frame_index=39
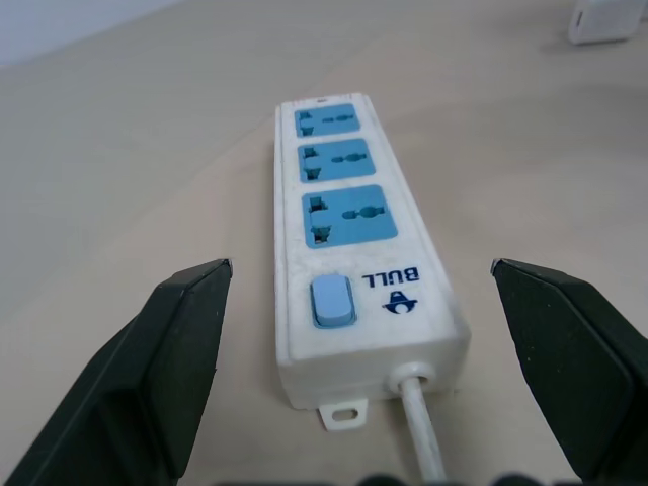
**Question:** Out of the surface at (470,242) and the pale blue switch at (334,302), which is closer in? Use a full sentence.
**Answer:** Comparing the surface at (470,242) and the pale blue switch at (334,302), the smaller distance from the camera belongs to the pale blue switch at (334,302).

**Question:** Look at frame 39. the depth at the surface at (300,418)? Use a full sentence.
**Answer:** Relative to the camera, the surface at (300,418) sits at a depth of 13.9 centimeters.

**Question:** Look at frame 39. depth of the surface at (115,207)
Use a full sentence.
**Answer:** The estimated depth of the surface at (115,207) from the camera is 24.4 centimeters.

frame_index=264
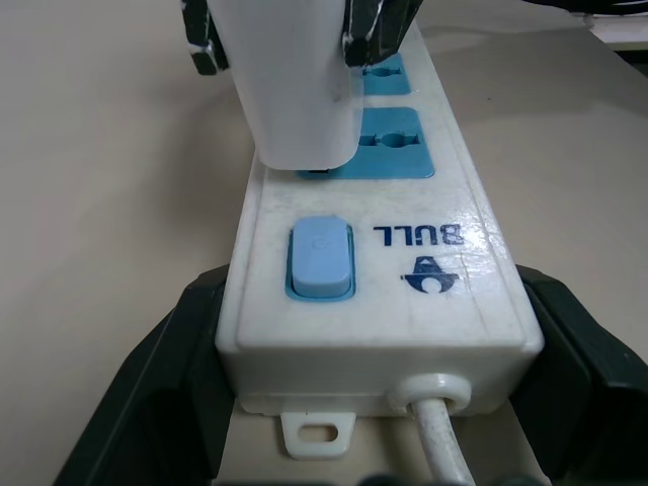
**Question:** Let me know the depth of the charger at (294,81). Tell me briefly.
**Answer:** The scene depth at the charger at (294,81) is 7.3 centimeters.

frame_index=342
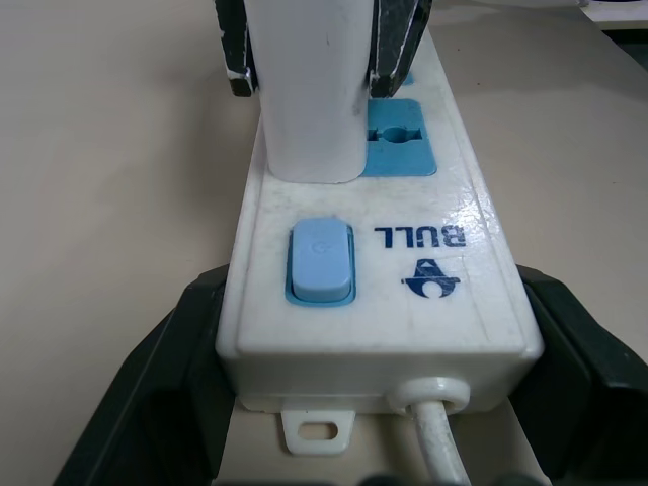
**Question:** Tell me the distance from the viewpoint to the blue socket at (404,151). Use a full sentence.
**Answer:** The distance from the camera to the blue socket at (404,151) is 10.1 centimeters.

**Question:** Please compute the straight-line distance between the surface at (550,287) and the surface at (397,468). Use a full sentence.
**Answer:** The distance of the surface at (550,287) from the surface at (397,468) is about 5.0 centimeters.

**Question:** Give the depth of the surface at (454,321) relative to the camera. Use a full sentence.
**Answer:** In camera coordinates, the surface at (454,321) has a depth of 7.0 centimeters.

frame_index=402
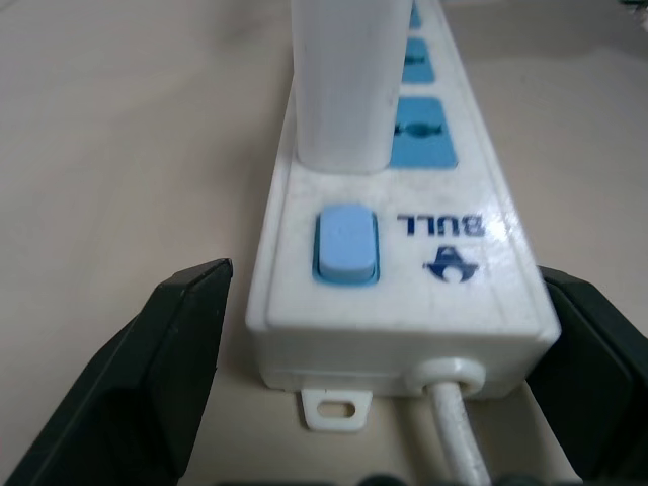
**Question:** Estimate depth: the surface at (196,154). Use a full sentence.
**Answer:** The surface at (196,154) appears at a camera distance of 15.5 centimeters.

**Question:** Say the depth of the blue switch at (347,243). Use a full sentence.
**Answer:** The blue switch at (347,243) lies at roughly 8.1 centimeters from the camera.

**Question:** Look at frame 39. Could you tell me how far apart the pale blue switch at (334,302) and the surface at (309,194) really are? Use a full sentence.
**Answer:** The distance from the pale blue switch at (334,302) to the surface at (309,194) is 6.3 centimeters.

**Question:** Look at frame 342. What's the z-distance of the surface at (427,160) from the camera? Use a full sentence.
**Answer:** In camera coordinates, the surface at (427,160) has a depth of 9.9 centimeters.

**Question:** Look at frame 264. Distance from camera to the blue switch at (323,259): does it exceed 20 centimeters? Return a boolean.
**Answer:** false

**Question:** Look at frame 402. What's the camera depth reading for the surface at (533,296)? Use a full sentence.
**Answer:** Seen from the camera, the surface at (533,296) lies at a depth of 7.6 centimeters.

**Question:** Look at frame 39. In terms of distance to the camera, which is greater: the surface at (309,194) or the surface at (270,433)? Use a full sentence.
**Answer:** Of the surface at (309,194) and the surface at (270,433), the more remote from the camera is the surface at (309,194).

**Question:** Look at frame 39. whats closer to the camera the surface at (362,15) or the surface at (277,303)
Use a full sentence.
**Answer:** Weighing the surface at (362,15) against the surface at (277,303) for camera distance, the nearer is the surface at (277,303).

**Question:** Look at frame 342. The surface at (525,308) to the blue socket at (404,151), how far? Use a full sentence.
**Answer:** The segment joining the surface at (525,308) and the blue socket at (404,151) has a length of 4.9 centimeters.

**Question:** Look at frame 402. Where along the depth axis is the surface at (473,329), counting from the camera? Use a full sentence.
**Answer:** Relative to the camera, the surface at (473,329) sits at a depth of 7.3 centimeters.

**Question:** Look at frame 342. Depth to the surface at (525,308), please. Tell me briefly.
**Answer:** The surface at (525,308) sits 7.1 centimeters from the camera.

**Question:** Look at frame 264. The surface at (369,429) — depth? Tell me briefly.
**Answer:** The depth of the surface at (369,429) is 8.9 centimeters.

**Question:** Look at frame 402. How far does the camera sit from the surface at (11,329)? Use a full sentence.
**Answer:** From the lens, the surface at (11,329) is about 10.7 centimeters away.

